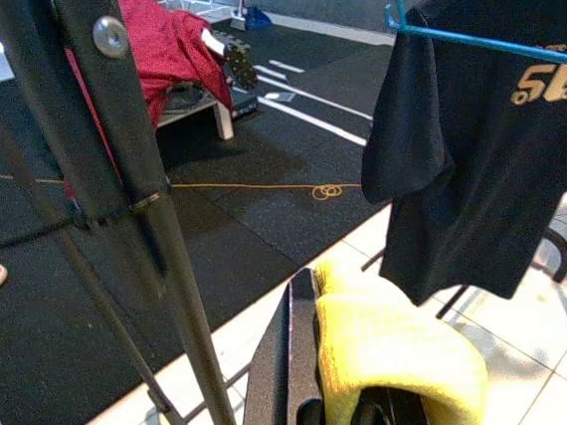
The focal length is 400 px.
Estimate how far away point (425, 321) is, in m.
0.073
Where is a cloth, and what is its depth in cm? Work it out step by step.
Location: (378, 343)
Endpoints: (318, 365), (484, 365)
Span in pixels = 484 - 318 = 166 px
True span ~ 2.9 cm
Depth = focal length * true span / span in pixels = 400 * 2.9 / 166 = 7.0 cm
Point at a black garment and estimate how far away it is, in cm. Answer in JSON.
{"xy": [481, 139], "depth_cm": 55.9}
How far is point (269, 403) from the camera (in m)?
0.069
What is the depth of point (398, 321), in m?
0.072
